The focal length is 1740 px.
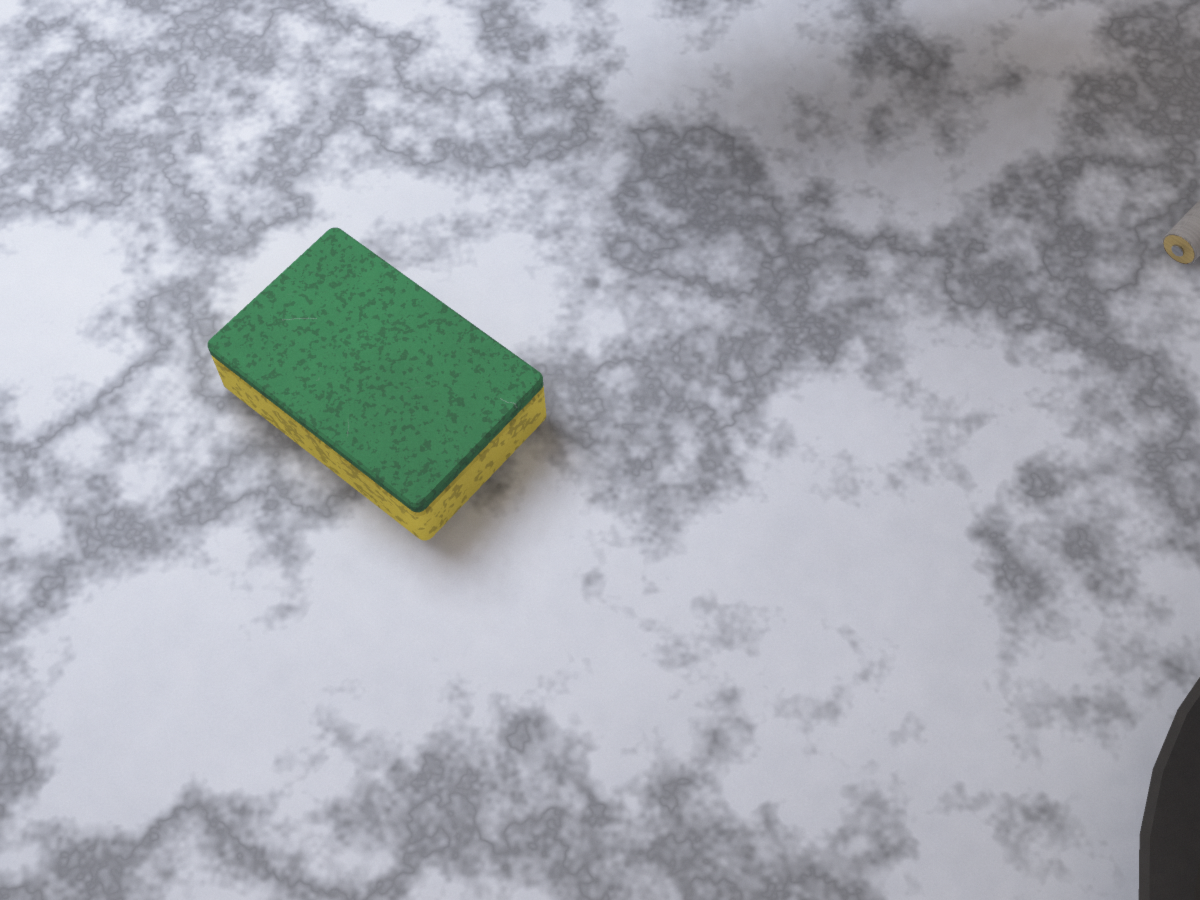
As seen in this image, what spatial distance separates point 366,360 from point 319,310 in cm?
2.7

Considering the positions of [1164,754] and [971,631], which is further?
[971,631]

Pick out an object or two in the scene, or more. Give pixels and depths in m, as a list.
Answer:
- sponge [380, 381]: 0.598 m

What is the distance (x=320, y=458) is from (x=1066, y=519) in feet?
0.853

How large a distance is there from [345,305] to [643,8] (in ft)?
0.640

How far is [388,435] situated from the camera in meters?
0.588

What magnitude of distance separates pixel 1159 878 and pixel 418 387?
283 mm

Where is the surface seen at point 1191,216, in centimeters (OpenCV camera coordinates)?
(21.8, -8.6, 64.3)

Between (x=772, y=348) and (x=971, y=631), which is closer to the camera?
(x=971, y=631)

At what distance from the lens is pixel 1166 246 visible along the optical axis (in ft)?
2.124

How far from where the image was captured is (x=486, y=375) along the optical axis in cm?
59.9

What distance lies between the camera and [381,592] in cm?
59.3

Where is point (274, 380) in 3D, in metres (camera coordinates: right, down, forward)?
(-0.112, -0.024, 0.599)

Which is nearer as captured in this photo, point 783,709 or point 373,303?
point 783,709

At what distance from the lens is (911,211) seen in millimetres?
663

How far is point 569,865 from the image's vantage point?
0.548 m

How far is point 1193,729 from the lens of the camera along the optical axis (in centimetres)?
52.6

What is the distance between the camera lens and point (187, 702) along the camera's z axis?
576mm
